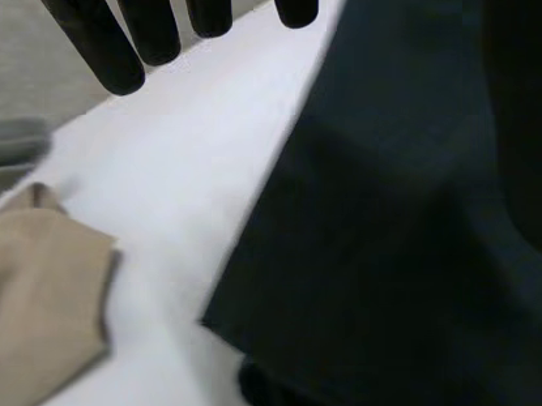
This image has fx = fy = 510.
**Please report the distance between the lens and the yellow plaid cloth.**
I can't spot any yellow plaid cloth.

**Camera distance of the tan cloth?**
That's 28.7 cm.

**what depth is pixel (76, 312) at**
It's roughly 28.6 cm from the lens.

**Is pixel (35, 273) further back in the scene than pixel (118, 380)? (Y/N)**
Y

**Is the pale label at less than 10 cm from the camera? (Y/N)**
I'd need a view that shows the pale label, and this one doesn't.

